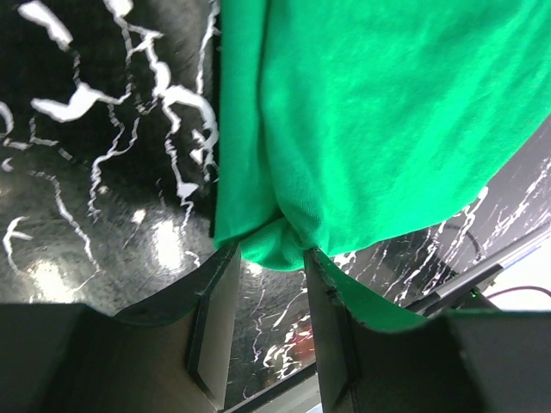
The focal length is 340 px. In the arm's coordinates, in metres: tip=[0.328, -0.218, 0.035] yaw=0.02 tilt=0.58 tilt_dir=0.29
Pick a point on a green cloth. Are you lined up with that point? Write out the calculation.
Green cloth: at (372, 114)
Going straight down, the gripper lands at: (257, 235)
Gap right in the image ≈ 0.052 m
Gap up in the image ≈ 0.051 m
Image right, in the arm's axes = (cos(yaw), sin(yaw)) = (cos(0.02), sin(0.02)) = (1.000, 0.020)
Image up, in the arm's axes = (-sin(yaw), cos(yaw)) = (-0.020, 1.000)
Move = gap right × image right + gap up × image up = 0.052 × (1.000, 0.020) + 0.051 × (-0.020, 1.000) = (0.051, 0.052) m
New position = tip + move = (0.328, -0.218) + (0.051, 0.052) = (0.379, -0.166) m
Distance to move = √(0.051² + 0.052²) = 0.073 m
Lined up (within 0.02 m)? 0.073 ≥ 0.02, so no
